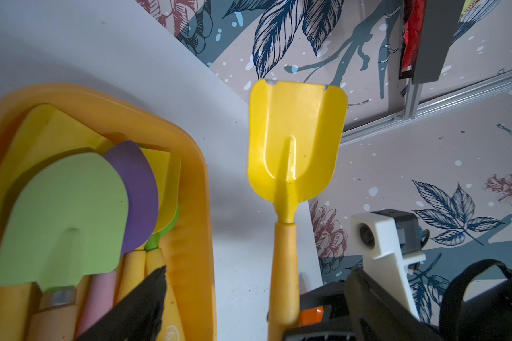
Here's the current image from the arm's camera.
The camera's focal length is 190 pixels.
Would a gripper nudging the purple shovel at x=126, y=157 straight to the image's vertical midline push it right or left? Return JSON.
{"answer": "right"}
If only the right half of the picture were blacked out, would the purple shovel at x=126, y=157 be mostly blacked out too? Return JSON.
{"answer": "no"}
